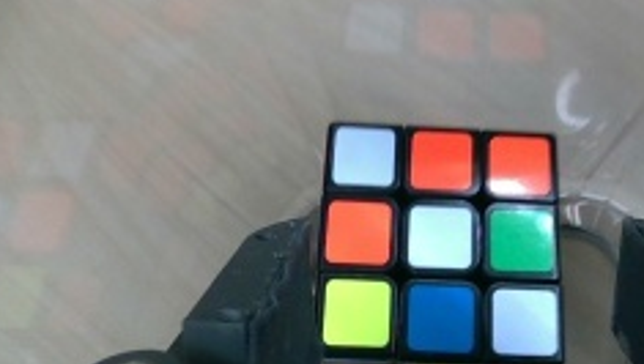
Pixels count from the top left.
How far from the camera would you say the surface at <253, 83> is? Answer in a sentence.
The image puts the surface at <253, 83> at a depth of 22.5 cm.
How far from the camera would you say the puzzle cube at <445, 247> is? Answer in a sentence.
The image puts the puzzle cube at <445, 247> at a depth of 13.1 cm.
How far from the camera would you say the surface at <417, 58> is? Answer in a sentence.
The image puts the surface at <417, 58> at a depth of 21.8 cm.
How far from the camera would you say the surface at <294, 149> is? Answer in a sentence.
The image puts the surface at <294, 149> at a depth of 21.4 cm.
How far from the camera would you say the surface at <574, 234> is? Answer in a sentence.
The image puts the surface at <574, 234> at a depth of 18.8 cm.
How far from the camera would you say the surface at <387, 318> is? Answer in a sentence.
The image puts the surface at <387, 318> at a depth of 12.8 cm.
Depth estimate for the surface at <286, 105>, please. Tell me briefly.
The depth of the surface at <286, 105> is 22.0 cm.
